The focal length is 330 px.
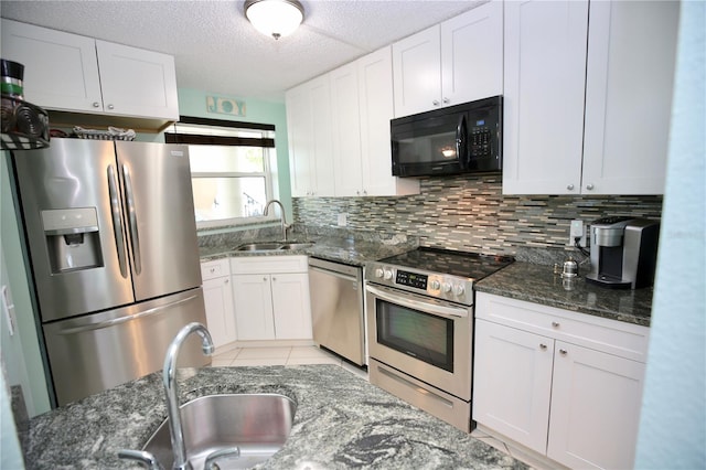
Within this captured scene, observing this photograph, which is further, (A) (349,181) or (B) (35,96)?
(A) (349,181)

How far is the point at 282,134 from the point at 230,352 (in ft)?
7.97

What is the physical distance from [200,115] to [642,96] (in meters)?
3.35

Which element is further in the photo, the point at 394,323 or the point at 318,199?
the point at 318,199

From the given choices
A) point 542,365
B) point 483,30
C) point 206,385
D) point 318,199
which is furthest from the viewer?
point 318,199

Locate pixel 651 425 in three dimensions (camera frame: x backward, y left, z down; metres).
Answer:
(-0.49, -0.45, 0.28)

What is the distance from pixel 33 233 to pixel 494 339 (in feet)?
8.40

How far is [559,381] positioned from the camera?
1.52 m

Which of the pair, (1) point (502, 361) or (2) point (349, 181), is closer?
(1) point (502, 361)

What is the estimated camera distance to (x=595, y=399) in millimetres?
1429

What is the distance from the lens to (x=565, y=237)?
1979 millimetres

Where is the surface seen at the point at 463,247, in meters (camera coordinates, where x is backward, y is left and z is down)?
(-2.46, -0.83, 0.10)

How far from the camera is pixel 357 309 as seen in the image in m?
2.47

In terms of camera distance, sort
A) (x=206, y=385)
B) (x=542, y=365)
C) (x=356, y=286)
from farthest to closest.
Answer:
(x=356, y=286), (x=542, y=365), (x=206, y=385)

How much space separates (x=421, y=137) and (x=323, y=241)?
1555 mm

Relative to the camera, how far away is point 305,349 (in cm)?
300

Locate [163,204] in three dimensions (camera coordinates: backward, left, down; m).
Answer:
(-2.24, 1.29, -0.21)

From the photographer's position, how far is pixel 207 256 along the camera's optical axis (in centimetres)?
276

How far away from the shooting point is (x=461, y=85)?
2020 millimetres

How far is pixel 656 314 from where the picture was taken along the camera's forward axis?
47cm

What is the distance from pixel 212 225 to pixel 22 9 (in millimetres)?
2000

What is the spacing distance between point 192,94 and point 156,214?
5.11 feet

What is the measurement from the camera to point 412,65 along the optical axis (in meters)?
2.26
